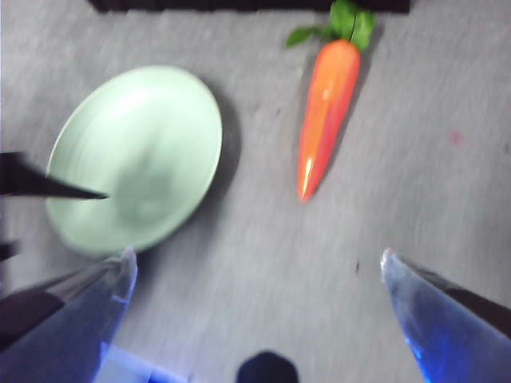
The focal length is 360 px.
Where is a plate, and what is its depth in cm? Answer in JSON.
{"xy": [136, 151], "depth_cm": 39.0}
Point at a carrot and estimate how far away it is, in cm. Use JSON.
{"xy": [326, 104], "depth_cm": 30.8}
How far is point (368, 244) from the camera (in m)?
0.29
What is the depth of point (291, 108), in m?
0.35
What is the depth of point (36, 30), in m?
0.52
